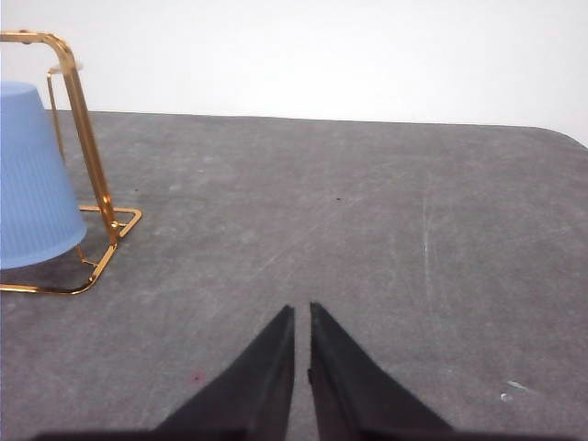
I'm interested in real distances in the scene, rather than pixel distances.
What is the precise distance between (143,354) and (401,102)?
0.563 metres

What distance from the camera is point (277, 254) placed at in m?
0.362

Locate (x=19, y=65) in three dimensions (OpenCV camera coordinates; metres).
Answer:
(-0.465, -0.254, 0.685)

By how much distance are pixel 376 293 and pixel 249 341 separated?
105 millimetres

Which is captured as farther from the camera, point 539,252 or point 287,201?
point 287,201

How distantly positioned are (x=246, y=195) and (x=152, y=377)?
24.1cm

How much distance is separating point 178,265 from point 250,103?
0.419 metres

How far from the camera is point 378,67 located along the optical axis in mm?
655

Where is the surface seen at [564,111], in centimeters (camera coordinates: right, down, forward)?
(42.3, -17.4, 67.2)

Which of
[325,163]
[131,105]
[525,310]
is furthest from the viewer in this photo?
[131,105]

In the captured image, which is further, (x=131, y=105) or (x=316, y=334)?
(x=131, y=105)

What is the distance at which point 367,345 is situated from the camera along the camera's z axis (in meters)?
0.277

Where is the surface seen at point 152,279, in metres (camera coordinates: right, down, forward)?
(-0.118, 0.048, 0.329)

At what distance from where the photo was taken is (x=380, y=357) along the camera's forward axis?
0.269 metres

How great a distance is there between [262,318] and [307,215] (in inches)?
5.94

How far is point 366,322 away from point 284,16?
1.661 feet

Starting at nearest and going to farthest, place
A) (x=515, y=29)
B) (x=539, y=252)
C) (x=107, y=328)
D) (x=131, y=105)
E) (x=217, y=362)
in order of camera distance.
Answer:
1. (x=217, y=362)
2. (x=107, y=328)
3. (x=539, y=252)
4. (x=515, y=29)
5. (x=131, y=105)

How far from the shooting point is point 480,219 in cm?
42.6

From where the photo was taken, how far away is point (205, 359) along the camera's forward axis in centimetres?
26.4

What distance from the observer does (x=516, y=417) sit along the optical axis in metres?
0.235

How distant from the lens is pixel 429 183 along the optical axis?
496 millimetres

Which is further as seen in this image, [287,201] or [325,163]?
[325,163]

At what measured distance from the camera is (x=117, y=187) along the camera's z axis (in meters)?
0.466
